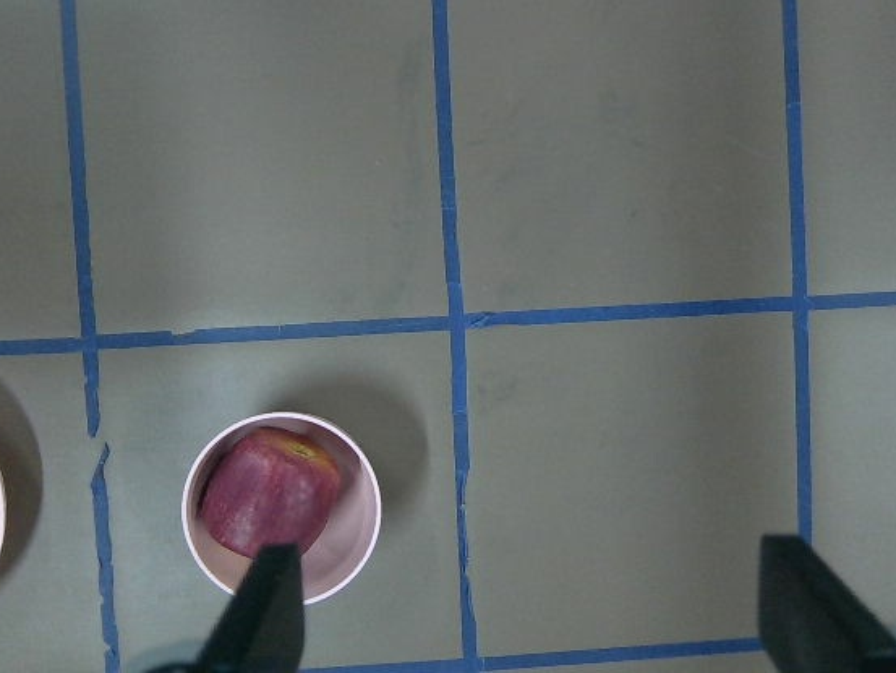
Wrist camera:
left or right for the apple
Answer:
left
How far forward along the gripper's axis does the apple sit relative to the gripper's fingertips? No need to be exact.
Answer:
29 centimetres
